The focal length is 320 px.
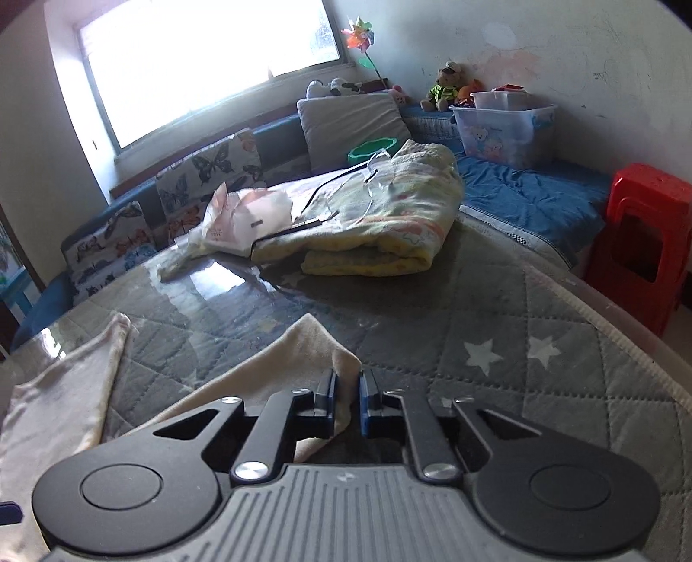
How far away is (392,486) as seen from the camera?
0.052 m

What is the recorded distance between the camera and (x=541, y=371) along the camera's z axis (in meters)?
0.149

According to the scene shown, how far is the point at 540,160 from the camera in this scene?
104.7 centimetres

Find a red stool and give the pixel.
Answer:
(645, 242)

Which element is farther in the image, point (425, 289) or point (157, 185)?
point (157, 185)

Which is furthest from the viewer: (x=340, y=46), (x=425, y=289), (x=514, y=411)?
(x=340, y=46)

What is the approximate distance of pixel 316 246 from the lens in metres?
0.266

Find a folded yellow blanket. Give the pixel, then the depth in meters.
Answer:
(389, 229), 0.228 meters

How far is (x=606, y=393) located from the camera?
4.82 inches

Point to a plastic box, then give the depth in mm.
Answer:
(502, 130), 1045 mm

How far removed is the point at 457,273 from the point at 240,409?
0.194 m

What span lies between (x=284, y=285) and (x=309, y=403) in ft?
0.645

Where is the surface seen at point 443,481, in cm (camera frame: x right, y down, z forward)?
(1.9, 3.6, 5.3)

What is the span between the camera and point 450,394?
15.8cm

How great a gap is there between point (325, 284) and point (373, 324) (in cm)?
7.0

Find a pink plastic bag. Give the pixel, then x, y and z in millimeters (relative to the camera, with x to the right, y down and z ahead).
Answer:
[247, 216], at (-107, -90, 335)

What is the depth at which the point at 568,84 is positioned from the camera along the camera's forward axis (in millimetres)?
834

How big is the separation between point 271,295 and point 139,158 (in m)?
2.466

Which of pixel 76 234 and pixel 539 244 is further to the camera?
pixel 76 234

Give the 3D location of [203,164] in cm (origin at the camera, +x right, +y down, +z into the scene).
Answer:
(-75.8, -71.6, 150.3)

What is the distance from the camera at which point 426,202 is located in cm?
26.3
